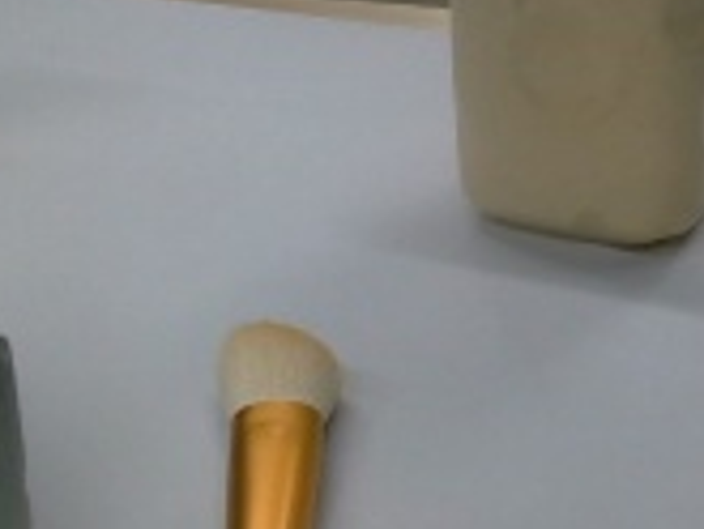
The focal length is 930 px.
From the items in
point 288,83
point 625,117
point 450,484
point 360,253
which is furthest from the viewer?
point 288,83

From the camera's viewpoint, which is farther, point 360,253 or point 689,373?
point 360,253

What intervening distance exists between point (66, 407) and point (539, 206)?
0.16 m

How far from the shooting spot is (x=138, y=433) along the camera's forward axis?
0.803 feet

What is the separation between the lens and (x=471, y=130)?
0.986ft

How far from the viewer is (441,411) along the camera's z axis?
0.24 meters

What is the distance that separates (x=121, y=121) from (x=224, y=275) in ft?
0.51

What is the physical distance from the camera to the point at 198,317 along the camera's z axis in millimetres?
289

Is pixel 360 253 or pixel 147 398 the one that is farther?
pixel 360 253

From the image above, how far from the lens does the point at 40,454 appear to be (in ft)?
0.79

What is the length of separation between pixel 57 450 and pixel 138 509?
0.117ft

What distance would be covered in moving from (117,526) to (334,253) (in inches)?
4.95

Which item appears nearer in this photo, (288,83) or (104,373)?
(104,373)

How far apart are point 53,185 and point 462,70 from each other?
0.594 ft

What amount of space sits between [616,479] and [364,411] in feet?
0.22

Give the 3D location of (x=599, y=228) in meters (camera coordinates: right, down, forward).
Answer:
(0.079, -0.011, 0.292)

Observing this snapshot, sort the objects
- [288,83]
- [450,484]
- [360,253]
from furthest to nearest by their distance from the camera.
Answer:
1. [288,83]
2. [360,253]
3. [450,484]

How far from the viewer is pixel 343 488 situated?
0.720 feet

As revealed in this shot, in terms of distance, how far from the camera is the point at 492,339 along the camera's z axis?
0.864ft

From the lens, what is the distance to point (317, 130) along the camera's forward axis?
402 mm

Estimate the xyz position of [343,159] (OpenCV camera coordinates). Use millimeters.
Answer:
(-3, -41, 375)

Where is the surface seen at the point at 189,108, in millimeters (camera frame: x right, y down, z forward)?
(-75, -72, 440)

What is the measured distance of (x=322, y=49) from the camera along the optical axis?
0.49 m
